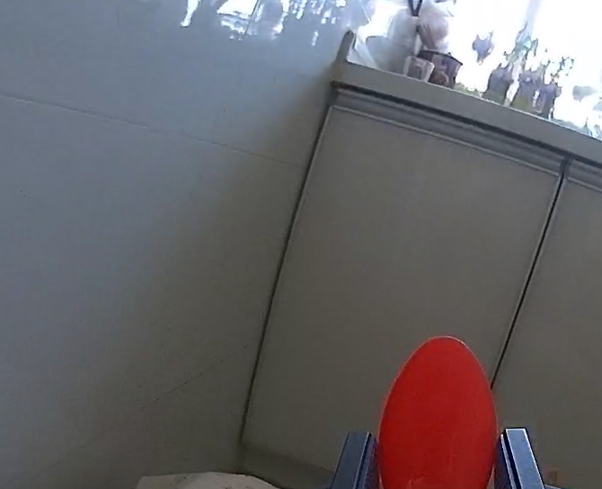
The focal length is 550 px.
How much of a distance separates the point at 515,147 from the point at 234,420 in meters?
0.667

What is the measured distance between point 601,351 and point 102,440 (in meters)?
0.755

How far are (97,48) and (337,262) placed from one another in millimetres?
620

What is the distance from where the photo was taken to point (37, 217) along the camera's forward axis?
1.214ft

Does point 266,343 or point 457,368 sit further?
point 266,343

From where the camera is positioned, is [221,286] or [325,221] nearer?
[221,286]

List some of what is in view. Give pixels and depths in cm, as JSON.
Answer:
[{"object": "red spoon", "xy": [435, 439], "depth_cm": 11.2}]

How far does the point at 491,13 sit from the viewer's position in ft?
4.840

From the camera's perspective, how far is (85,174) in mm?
412

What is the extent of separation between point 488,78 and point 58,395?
51.90 inches

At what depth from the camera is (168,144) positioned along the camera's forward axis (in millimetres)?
515

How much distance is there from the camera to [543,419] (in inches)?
32.81

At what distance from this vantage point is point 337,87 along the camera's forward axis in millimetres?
909

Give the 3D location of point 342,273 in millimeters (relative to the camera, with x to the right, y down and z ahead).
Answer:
(70, 49, 924)

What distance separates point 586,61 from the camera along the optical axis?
54.64 inches

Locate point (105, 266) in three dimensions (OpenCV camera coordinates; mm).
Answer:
(-176, 16, 475)

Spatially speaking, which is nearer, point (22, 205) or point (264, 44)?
point (22, 205)

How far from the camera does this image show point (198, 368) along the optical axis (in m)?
0.735
